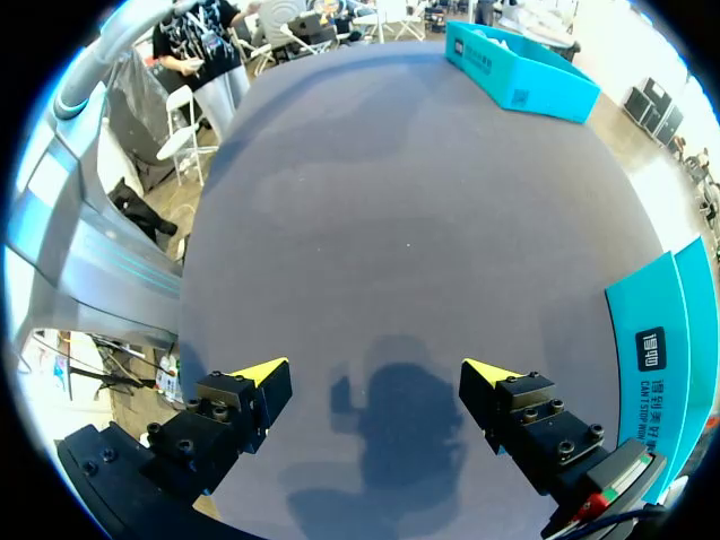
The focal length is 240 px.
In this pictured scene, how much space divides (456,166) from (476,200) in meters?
0.07

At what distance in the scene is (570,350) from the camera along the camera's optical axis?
0.633 ft

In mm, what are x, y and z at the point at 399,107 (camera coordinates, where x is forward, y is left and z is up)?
(382, -71, 318)

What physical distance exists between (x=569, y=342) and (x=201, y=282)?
517 millimetres

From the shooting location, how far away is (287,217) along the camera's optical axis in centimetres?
31.9

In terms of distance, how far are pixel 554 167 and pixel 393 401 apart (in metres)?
0.45

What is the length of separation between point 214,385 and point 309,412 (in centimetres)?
19.5

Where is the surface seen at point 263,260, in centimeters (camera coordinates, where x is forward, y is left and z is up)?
(30.1, 12.9, 1.3)

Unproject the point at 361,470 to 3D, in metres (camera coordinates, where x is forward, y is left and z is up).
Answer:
(0.192, 0.003, -0.219)

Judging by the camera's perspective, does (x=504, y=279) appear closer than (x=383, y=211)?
Yes

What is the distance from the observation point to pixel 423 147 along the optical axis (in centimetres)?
33.1

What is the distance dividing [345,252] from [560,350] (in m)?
0.29

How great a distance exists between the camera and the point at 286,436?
0.22 m

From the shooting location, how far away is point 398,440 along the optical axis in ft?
0.66

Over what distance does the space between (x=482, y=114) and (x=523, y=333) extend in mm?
410

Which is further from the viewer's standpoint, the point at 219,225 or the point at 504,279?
the point at 219,225

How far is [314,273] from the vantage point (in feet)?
0.92

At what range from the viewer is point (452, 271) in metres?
0.26

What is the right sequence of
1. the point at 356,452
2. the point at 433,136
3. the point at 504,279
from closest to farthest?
the point at 356,452 → the point at 504,279 → the point at 433,136

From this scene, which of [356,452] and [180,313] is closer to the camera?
[356,452]

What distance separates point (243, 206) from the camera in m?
0.35

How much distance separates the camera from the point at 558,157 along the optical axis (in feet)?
0.96

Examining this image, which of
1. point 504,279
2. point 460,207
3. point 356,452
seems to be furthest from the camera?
point 460,207
